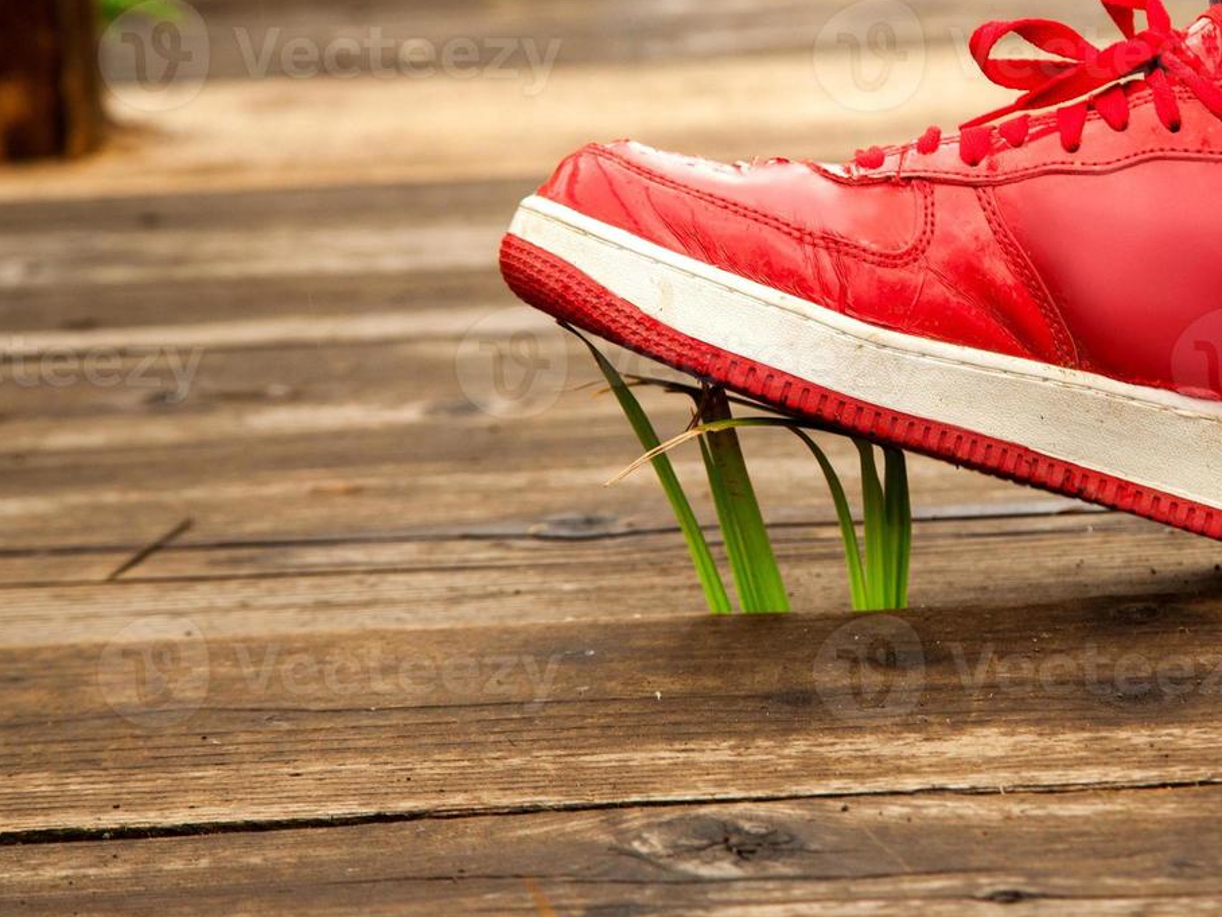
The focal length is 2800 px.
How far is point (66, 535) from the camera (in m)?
0.90
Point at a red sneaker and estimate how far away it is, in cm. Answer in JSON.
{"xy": [1096, 304], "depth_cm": 76.4}
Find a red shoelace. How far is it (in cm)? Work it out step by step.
Position in the image: (1080, 78)
Edge pixels: (853, 158), (1194, 54)
Size in pixels = sqrt((1194 - 853)^2 + (158 - 54)^2) = 357 px
Physical size: about 9.9 cm
Depth = focal length * physical size / size in pixels = 2800 * 9.9 / 357 = 77.6 cm
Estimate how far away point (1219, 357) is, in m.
0.77
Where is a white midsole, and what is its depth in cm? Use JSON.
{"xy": [1080, 411], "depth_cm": 76.7}
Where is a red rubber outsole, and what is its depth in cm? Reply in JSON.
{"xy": [945, 442], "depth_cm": 75.9}
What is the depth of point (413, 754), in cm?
71.9
